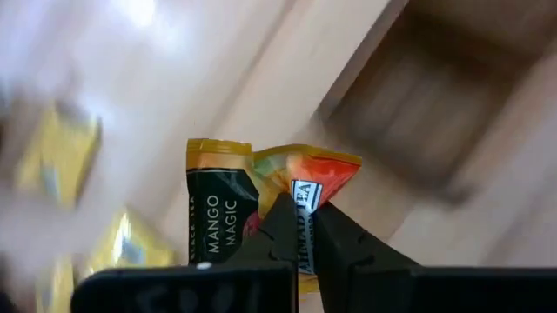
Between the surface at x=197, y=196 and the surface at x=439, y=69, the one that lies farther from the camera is the surface at x=439, y=69.
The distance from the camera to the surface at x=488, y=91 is 16.1cm.
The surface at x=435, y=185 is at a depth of 16.6cm.
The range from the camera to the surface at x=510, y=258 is 15.2cm.
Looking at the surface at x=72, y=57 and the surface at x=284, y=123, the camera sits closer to the surface at x=284, y=123.
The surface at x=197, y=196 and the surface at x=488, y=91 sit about 17.0cm from each other.
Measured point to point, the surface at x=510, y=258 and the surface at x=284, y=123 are 15.3cm apart.
